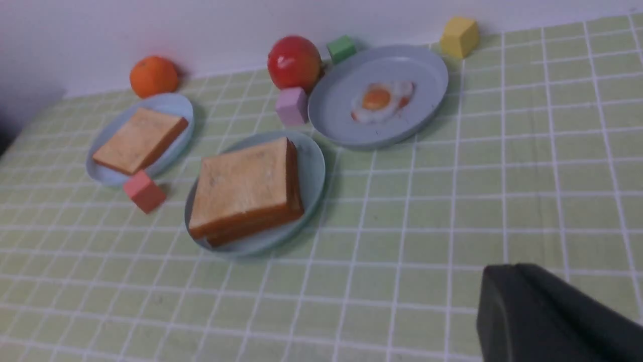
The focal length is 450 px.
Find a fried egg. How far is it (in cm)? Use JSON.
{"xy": [385, 97], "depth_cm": 59.2}
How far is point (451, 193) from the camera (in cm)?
47.5
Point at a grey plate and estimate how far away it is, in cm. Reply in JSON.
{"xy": [392, 63], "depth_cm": 64.0}
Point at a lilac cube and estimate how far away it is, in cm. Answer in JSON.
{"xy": [293, 98], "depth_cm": 61.5}
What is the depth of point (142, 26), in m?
0.768
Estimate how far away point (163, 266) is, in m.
0.549
